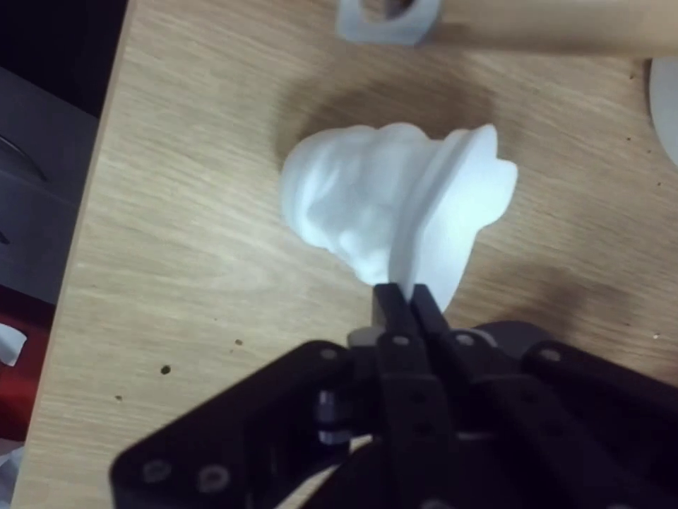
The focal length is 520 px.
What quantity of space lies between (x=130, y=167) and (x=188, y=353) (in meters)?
0.109

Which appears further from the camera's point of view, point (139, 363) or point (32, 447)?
point (32, 447)

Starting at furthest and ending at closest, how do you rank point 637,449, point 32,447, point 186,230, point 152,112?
point 32,447, point 186,230, point 152,112, point 637,449

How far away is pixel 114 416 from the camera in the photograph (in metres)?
0.294

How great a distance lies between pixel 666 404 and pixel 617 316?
0.787 ft

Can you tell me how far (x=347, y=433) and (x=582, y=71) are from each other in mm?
192

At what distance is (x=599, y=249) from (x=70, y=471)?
0.338 m

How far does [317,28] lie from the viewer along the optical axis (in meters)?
0.203

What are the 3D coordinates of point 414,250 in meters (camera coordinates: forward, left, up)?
(0.166, -0.024, 0.001)

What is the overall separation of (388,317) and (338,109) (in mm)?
109

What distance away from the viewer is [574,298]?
307 mm

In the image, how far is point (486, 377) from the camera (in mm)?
108

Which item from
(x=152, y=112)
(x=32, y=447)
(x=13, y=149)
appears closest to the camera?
(x=152, y=112)

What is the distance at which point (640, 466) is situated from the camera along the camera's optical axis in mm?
106

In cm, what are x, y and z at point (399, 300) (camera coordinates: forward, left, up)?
(15.5, -1.8, -1.4)

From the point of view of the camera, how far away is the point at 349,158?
19.2cm

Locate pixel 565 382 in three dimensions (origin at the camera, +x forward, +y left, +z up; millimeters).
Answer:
(116, -49, -28)

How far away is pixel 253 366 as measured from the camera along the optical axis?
0.957ft

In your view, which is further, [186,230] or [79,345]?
[79,345]

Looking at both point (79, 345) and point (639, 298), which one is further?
point (639, 298)

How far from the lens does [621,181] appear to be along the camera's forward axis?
0.267 m

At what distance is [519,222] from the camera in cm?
26.9

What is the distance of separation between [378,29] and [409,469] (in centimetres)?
10.5
